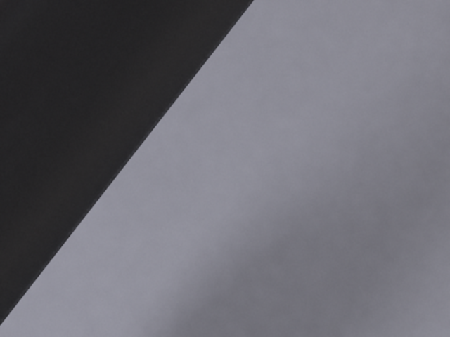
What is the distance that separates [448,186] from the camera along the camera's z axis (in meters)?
0.95

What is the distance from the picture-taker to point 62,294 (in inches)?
36.41

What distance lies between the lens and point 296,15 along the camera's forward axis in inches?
39.24

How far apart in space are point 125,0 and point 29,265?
0.287ft

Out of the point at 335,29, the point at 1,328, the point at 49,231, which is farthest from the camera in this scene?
the point at 335,29

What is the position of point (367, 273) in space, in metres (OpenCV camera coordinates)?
(0.092, 0.068, 0.930)

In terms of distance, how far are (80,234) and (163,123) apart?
9.5 centimetres

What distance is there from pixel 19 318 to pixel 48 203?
513 mm

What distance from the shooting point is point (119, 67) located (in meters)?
0.44

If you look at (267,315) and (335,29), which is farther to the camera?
(335,29)

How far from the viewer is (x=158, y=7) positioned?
44.8 centimetres

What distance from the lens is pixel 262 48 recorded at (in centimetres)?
98.8

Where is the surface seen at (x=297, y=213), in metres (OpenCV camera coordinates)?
(0.048, 0.029, 0.945)

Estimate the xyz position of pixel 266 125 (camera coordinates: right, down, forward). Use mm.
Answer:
(28, -29, 967)

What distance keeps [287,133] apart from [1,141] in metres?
0.56

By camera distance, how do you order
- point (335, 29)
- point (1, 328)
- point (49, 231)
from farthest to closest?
point (335, 29), point (1, 328), point (49, 231)

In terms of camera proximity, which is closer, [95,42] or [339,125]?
[95,42]

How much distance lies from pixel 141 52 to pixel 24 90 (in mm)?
42

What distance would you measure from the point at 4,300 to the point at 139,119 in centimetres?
7.3

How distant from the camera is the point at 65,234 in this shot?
43.3 cm

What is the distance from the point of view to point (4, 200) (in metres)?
0.41

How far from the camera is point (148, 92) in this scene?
447mm
